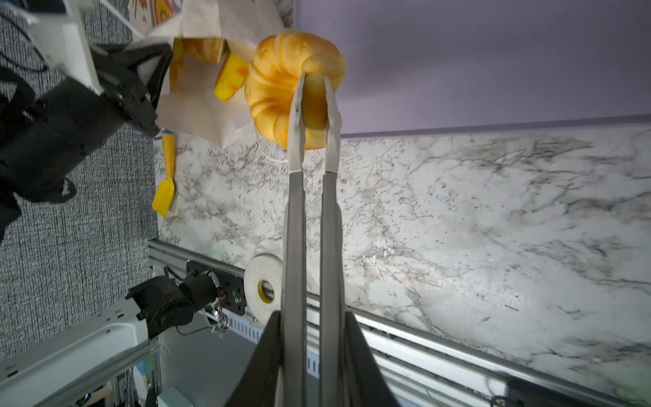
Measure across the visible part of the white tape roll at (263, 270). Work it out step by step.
Actual size ≈ 12.2 cm
Opposite edges: (263, 254), (263, 324)
Size in pixels = 324 - 254 = 70 px
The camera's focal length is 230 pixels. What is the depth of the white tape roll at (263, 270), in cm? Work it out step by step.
Distance = focal length × actual size / size in pixels = 230 × 12.2 / 70 = 40.1 cm
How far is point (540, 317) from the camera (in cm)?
22.9
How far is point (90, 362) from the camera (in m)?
0.32
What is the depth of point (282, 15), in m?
0.36
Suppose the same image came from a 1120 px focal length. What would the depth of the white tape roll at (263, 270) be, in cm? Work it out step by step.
Distance = focal length × actual size / size in pixels = 1120 × 12.2 / 70 = 195.2 cm
